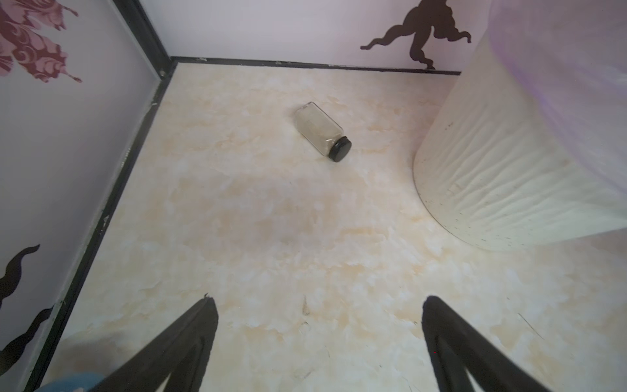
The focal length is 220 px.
Q: How far should you strafe to line up with the jar located at (323, 134) (millimeters)? Answer in a sentence.
A: The arm's lateral step to align the jaws with the jar located at (323, 134) is 12 millimeters to the right.
Q: how much further forward from the fingertips to the jar located at (323, 134)
Use millimeters. Answer in a sentence.
A: The along-axis distance from the fingertips to the jar located at (323, 134) works out to 297 millimeters.
